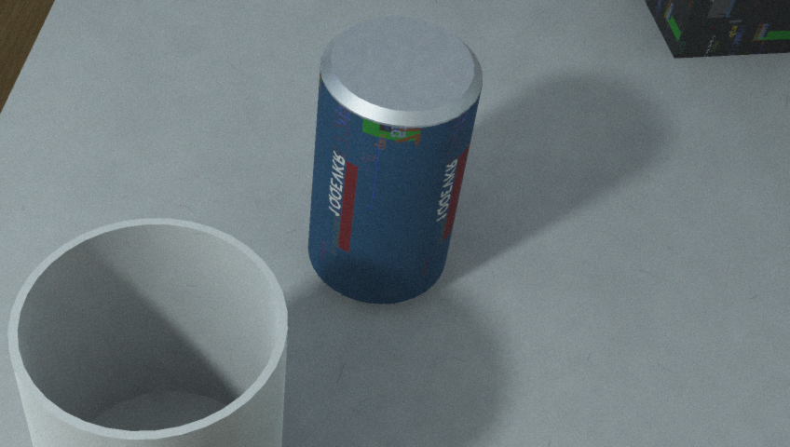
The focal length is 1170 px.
So how far away from us is the can @ <389, 156> in this picture in m?
0.463 metres.
What's the as-the-crow-flies distance from the can @ <389, 156> to the point at <92, 239> in m?
0.122 metres.
Depth of the point at <452, 389> from the viewer in m?
0.514 metres.
What's the distance to the point at <410, 247> from the camera position in m?
0.508 metres.
How far does the camera sit from the point at <404, 266> in m?
0.517 metres.
